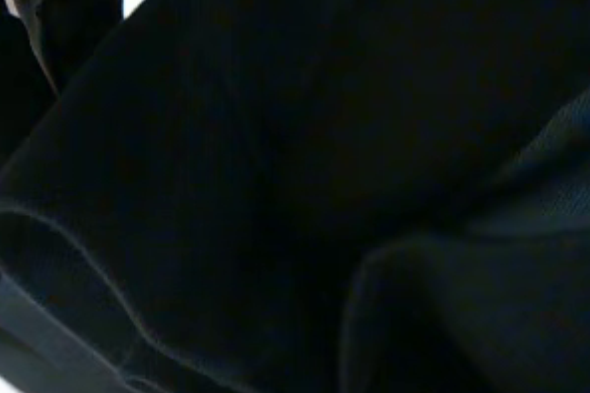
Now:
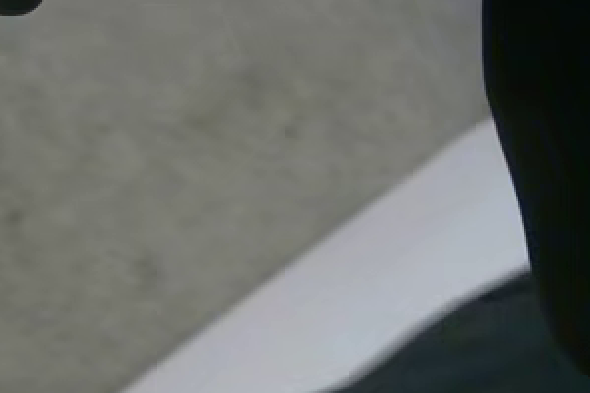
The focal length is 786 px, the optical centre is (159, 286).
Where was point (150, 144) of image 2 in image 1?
out of view
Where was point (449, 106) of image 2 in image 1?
out of view
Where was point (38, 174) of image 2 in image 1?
out of view
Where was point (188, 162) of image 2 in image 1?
out of view
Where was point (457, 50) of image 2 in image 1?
out of view
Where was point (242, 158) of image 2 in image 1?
out of view
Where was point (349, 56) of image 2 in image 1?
out of view
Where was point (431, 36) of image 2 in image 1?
out of view
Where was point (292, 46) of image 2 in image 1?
out of view
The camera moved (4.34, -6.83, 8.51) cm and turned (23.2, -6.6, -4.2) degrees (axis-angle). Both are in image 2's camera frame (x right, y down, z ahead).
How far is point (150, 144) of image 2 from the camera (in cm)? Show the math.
Same point in image 1: out of view, so can't triangulate
Estimated depth ≈ 67.5 cm
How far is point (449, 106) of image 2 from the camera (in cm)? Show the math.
Same point in image 1: out of view, so can't triangulate
Estimated depth ≈ 83.0 cm
